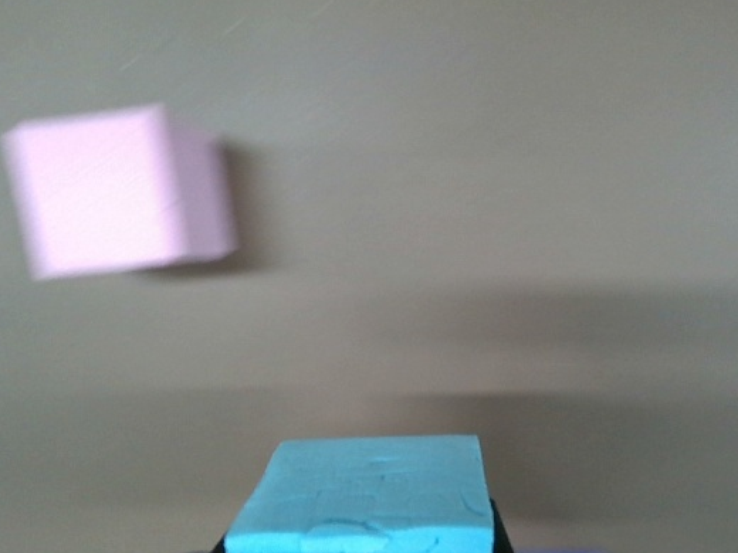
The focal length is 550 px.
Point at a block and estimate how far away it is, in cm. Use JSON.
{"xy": [359, 546], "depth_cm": 12.0}
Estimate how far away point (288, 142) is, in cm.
27.6
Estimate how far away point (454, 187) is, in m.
0.277
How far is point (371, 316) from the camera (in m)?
0.292
